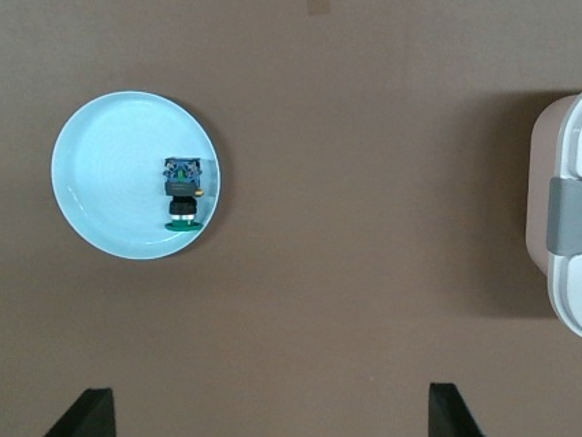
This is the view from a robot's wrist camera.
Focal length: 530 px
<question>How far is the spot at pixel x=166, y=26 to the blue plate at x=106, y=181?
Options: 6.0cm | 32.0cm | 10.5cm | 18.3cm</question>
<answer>18.3cm</answer>
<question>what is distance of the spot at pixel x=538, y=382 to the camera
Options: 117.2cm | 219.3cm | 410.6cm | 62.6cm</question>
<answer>62.6cm</answer>
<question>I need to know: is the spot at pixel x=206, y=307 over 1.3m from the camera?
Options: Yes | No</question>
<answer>No</answer>
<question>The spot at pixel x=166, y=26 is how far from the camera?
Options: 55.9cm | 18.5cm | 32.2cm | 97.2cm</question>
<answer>55.9cm</answer>
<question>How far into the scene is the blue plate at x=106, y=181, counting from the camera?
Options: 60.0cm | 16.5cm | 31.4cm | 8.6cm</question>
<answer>60.0cm</answer>
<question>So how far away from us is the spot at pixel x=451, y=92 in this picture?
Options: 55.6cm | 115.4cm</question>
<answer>55.6cm</answer>
